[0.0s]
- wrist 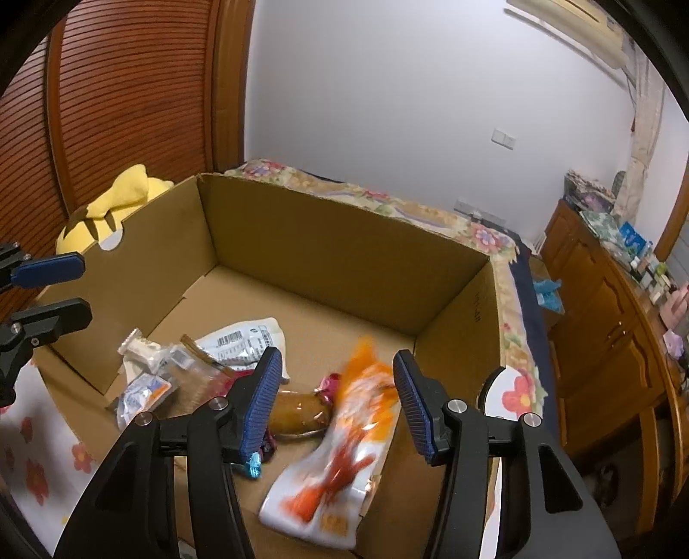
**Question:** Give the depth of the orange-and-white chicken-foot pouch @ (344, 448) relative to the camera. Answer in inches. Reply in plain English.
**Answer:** From the viewpoint of this photo, the orange-and-white chicken-foot pouch @ (344, 448) is 5.8 inches away.

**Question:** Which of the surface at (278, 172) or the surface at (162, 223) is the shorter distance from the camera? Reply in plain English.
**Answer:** For the surface at (278, 172) versus the surface at (162, 223), closer to the camera is the surface at (162, 223).

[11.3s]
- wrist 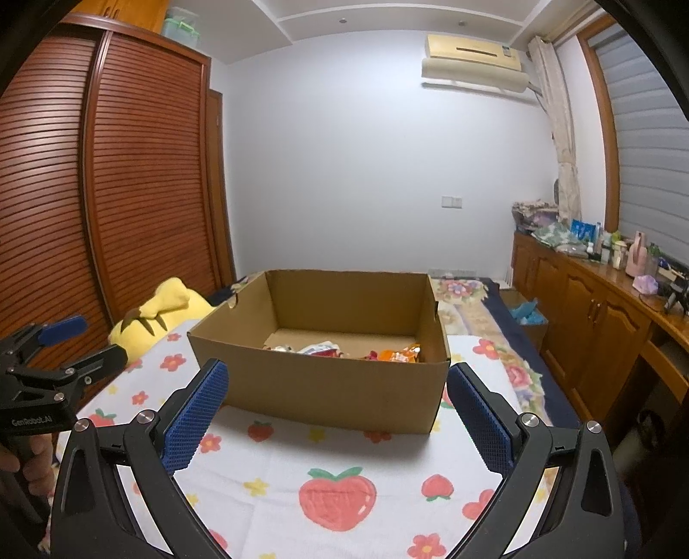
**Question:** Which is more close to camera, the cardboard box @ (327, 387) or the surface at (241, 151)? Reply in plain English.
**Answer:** Between the cardboard box @ (327, 387) and the surface at (241, 151), the lens is nearest to the cardboard box @ (327, 387).

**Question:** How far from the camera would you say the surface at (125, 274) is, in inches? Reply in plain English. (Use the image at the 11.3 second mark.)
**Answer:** The camera is separated from the surface at (125, 274) by 29.7 inches.

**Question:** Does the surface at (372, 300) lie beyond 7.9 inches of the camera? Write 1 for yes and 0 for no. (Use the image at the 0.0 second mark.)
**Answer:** 1

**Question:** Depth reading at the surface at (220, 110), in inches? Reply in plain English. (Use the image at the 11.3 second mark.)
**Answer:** The surface at (220, 110) sits 73.2 inches from the camera.

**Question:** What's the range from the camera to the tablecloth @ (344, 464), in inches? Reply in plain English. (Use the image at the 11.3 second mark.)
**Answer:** Seen from the camera, the tablecloth @ (344, 464) lies at a depth of 9.6 inches.

